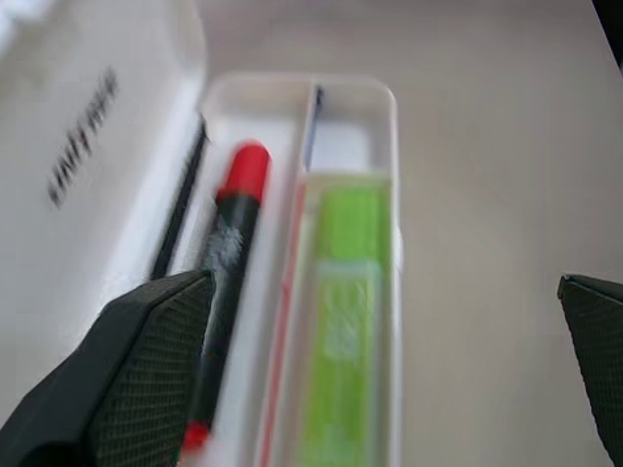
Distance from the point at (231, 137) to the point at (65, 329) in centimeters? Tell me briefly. Straight line: 11.4 cm.
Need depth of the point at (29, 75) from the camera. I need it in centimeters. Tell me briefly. 13.2 cm, roughly.
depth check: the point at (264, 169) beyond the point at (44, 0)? Yes.
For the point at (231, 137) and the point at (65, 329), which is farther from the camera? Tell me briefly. Probably the point at (231, 137).
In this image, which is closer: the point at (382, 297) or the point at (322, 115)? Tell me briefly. The point at (382, 297), I think.
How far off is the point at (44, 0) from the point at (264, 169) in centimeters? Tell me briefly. About 10.4 cm, straight-line.
